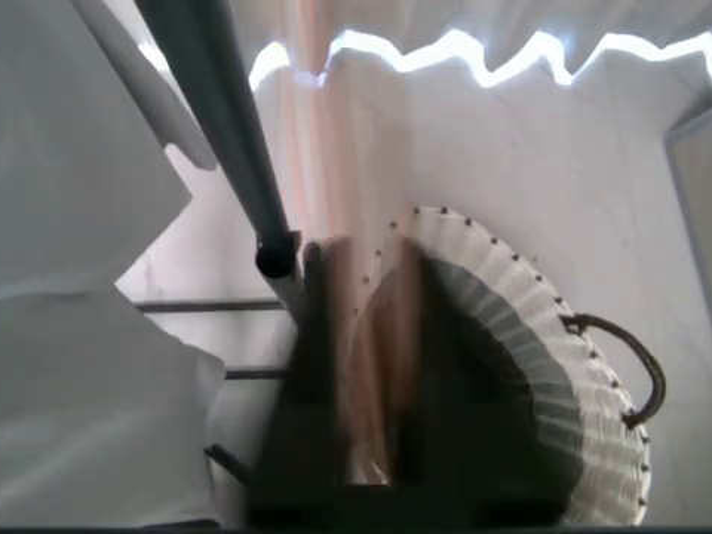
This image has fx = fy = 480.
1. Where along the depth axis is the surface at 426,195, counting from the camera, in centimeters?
109.4
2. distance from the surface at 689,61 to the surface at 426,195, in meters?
0.738
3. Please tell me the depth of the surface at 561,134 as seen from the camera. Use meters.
1.139
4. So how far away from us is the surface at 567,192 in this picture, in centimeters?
111.3
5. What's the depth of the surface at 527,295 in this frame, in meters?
0.661
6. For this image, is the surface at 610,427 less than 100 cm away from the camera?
Yes
